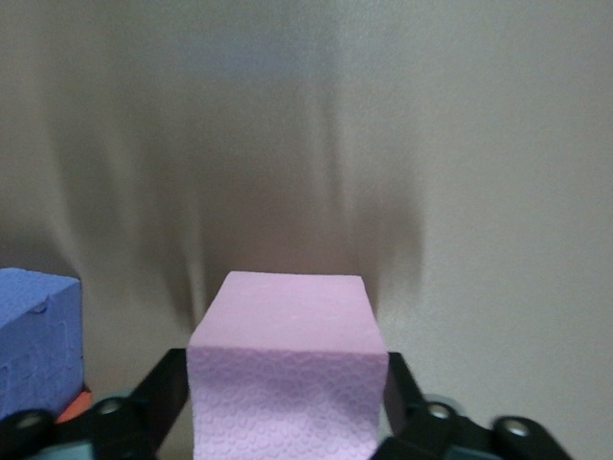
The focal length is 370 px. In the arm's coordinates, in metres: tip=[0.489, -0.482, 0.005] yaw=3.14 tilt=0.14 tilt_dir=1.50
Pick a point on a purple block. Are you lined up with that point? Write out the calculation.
Purple block: pixel (34, 346)
Where the gripper would land: (286, 374)
Error right in the picture ≈ -0.096 m
Error up in the picture ≈ 0.026 m
Picture right, in the arm's axes = (cos(yaw), sin(yaw)) = (cos(3.14), sin(3.14)) = (-1.000, 0.002)
Picture up, in the arm's axes = (-sin(yaw), cos(yaw)) = (-0.002, -1.000)
Move = error right × picture right + error up × picture up = -0.096 × (-1.000, 0.002) + 0.026 × (-0.002, -1.000) = (0.096, -0.026) m
Target = tip + move = (0.489, -0.482) + (0.096, -0.026) = (0.585, -0.508) m
Length of the move = √(0.096² + (-0.026)²) = 0.099 m
Lined up (within 0.02 m)? 0.099 ≥ 0.02, so no
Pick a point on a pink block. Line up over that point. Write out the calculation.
Pink block: pixel (288, 364)
Where the gripper would land: (286, 374)
Error right in the picture ≈ 0.005 m
Error up in the picture ≈ 0.031 m
Picture right, in the arm's axes = (cos(yaw), sin(yaw)) = (cos(3.14), sin(3.14)) = (-1.000, 0.002)
Picture up, in the arm's axes = (-sin(yaw), cos(yaw)) = (-0.002, -1.000)
Move = error right × picture right + error up × picture up = 0.005 × (-1.000, 0.002) + 0.031 × (-0.002, -1.000) = (-0.005, -0.031) m
Target = tip + move = (0.489, -0.482) + (-0.005, -0.031) = (0.484, -0.513) m
Length of the move = √((-0.005)² + (-0.031)²) = 0.031 m
Lined up before the move (within 0.02 m)? 0.031 ≥ 0.02, so no
